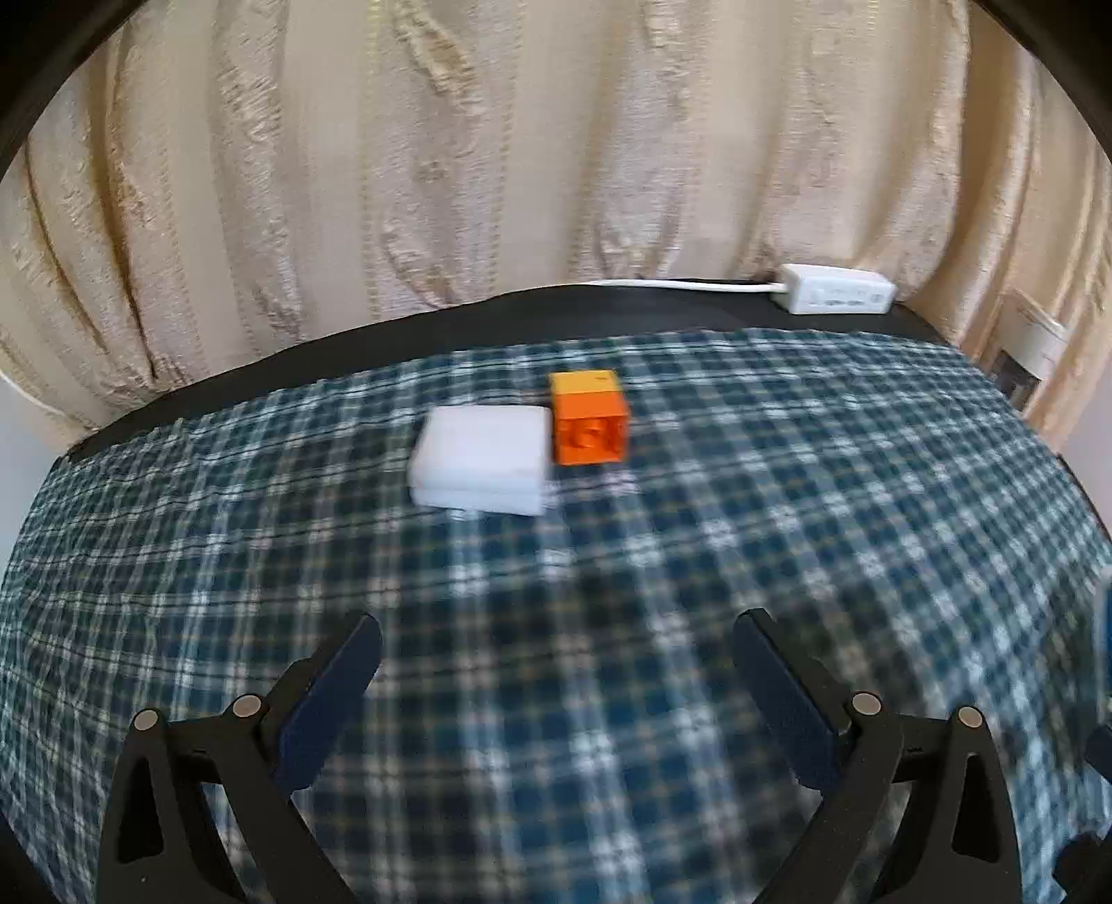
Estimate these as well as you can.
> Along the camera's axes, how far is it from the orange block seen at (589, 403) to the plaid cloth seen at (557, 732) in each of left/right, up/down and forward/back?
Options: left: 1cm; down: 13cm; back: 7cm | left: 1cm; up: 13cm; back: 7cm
left: 1cm; down: 13cm; back: 7cm
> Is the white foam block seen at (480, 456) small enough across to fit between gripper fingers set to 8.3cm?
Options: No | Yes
Yes
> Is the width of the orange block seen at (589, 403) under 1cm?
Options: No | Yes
No
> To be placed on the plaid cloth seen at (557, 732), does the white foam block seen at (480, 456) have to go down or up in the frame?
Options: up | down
down
